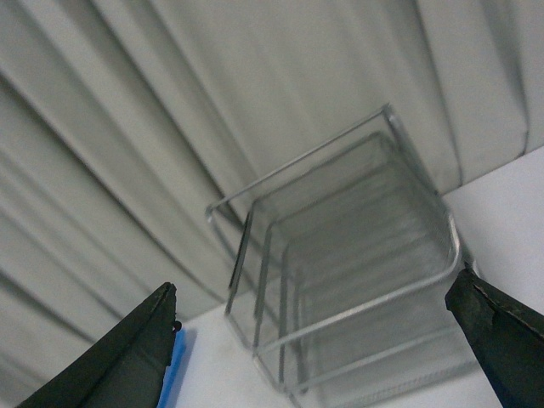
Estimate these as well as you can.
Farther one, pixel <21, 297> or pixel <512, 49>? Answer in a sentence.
Pixel <21, 297> sits farther back.
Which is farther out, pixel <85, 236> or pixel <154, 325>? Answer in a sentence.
That would be pixel <85, 236>.
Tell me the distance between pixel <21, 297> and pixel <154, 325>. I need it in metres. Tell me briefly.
Around 0.844 m.
